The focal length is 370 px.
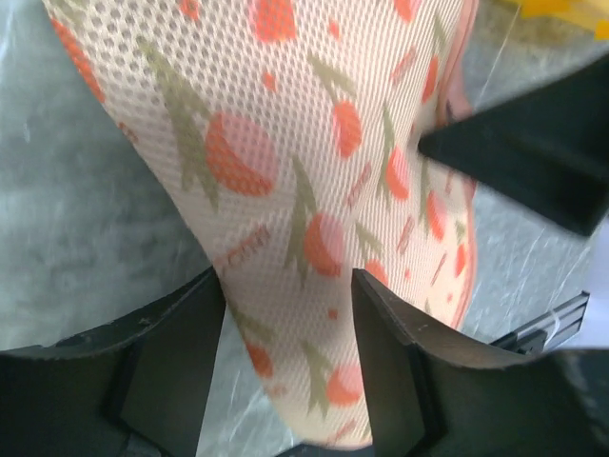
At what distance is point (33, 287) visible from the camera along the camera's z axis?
13.9cm

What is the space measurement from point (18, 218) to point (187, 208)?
0.207ft

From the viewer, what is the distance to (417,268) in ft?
0.674

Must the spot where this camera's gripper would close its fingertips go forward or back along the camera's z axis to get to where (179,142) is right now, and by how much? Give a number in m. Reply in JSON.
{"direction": "back", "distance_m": 0.036}

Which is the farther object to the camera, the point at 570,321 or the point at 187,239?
the point at 570,321

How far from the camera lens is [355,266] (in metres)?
0.166

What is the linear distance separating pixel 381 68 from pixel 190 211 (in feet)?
0.319

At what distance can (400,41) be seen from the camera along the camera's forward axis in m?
0.157

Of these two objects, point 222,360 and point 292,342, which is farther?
point 222,360

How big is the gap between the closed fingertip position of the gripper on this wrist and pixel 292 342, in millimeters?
32

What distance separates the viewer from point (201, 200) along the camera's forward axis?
12.3cm

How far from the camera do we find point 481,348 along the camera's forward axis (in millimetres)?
73

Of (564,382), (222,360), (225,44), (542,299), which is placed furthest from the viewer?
(542,299)

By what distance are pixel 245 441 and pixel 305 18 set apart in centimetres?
23.1

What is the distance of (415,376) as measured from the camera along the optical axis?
0.068m

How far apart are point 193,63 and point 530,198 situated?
0.139 metres

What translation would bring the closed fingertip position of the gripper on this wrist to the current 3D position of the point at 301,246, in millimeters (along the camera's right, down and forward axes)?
(5, -12, -5)

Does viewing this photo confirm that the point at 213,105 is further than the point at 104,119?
No

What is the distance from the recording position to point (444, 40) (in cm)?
18.4

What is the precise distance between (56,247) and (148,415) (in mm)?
93

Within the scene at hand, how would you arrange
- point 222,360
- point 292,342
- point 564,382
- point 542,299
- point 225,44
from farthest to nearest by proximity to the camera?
point 542,299, point 222,360, point 292,342, point 225,44, point 564,382

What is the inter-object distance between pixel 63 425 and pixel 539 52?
15.80 inches

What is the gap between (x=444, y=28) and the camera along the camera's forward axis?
18.0 centimetres

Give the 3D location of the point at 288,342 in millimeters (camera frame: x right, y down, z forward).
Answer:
(-6, 47, 159)

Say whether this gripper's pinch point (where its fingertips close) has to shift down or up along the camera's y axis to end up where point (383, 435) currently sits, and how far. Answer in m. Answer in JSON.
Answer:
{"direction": "down", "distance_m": 0.036}

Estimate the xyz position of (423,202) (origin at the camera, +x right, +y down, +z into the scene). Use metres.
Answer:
(0.066, -0.016, 0.203)

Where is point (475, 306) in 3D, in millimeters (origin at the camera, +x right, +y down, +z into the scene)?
(174, 76, 375)
